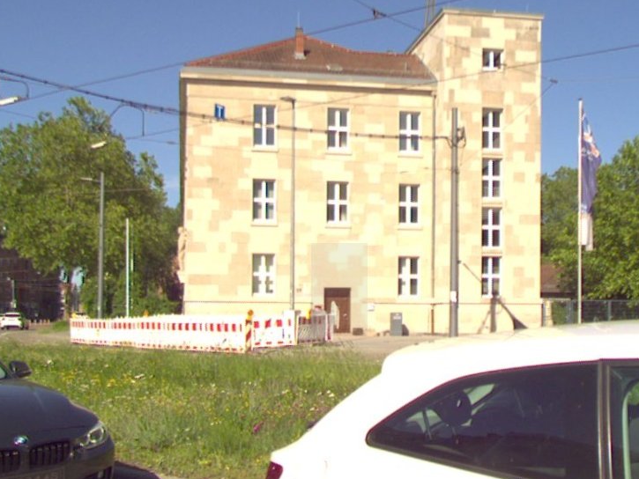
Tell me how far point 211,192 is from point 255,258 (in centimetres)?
369

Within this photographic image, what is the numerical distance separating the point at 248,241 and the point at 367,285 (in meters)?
6.13

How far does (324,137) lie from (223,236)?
22.4 ft

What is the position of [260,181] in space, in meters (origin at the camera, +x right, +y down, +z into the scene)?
(-2.83, -2.66, 42.46)

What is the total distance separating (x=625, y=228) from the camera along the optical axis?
66.5 m

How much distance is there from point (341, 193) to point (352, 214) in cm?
224

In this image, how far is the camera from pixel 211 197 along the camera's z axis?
138 ft

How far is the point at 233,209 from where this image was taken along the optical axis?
42182 mm

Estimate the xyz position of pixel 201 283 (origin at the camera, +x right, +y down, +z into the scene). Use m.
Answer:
(-5.57, 2.03, 41.59)

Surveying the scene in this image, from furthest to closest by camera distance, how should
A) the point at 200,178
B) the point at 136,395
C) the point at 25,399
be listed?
the point at 200,178
the point at 136,395
the point at 25,399

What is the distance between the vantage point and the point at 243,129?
4256 centimetres

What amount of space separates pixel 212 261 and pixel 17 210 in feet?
88.4

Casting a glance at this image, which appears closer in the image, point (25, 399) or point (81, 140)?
point (25, 399)

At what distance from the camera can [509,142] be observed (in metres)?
43.1

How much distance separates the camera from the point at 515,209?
4282 cm

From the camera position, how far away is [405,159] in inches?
1719

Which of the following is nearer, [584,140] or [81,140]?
[584,140]

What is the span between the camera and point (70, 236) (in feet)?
207

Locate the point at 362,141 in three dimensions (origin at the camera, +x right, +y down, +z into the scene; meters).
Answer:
(2.12, -4.66, 43.54)

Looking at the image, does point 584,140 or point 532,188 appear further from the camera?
point 532,188

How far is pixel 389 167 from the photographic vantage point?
4354 cm

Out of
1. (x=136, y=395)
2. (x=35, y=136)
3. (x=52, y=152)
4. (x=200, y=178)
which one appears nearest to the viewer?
(x=136, y=395)

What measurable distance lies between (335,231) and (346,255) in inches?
50.7
